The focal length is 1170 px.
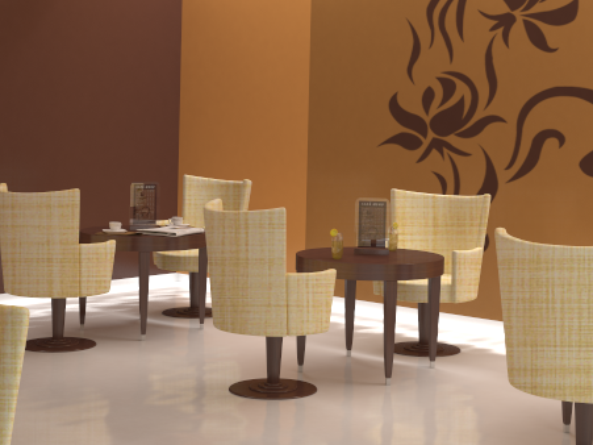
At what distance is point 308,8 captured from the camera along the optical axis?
9180 millimetres

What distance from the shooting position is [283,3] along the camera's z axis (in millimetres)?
9356

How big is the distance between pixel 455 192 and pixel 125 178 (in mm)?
3006

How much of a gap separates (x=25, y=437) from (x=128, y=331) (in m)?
2.68

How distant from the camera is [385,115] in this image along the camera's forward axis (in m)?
8.70

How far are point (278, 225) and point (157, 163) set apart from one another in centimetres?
433

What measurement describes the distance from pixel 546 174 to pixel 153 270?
12.6 ft

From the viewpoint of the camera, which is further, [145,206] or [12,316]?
[145,206]

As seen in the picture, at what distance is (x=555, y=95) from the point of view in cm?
771

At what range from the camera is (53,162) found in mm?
9294

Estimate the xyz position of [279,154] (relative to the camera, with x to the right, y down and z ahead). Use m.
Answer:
(-0.14, -0.55, 9.47)

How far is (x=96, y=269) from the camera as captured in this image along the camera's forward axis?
733 cm

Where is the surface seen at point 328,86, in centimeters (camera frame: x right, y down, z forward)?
(25, -107, 908)

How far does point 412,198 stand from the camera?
7.85 m

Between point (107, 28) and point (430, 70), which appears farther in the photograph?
point (107, 28)

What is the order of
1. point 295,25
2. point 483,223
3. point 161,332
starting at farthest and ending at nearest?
1. point 295,25
2. point 161,332
3. point 483,223

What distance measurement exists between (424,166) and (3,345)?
19.7 feet

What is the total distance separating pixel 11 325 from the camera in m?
2.74

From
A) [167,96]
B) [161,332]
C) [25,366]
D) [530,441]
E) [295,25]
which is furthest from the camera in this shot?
[167,96]

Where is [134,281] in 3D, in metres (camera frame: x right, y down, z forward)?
(-1.38, 0.49, 10.17)

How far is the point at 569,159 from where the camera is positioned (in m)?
7.67

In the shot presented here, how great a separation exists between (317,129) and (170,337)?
2.21 meters

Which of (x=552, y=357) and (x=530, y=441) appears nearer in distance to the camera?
(x=552, y=357)
